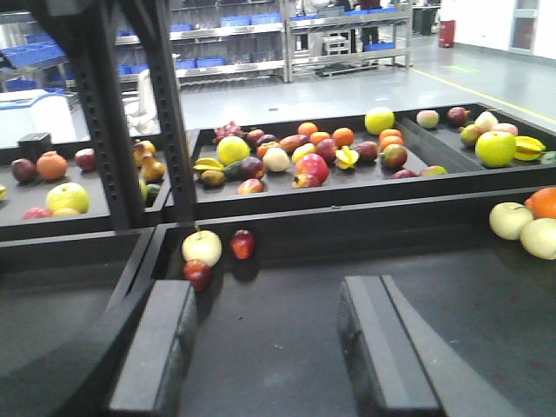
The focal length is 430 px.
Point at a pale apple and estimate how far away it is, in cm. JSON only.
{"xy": [508, 217], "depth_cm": 90.3}
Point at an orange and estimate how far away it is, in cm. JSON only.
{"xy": [344, 136], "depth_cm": 153.9}
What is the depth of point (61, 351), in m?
0.086
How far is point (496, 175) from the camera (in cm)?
108.4
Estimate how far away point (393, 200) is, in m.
1.092
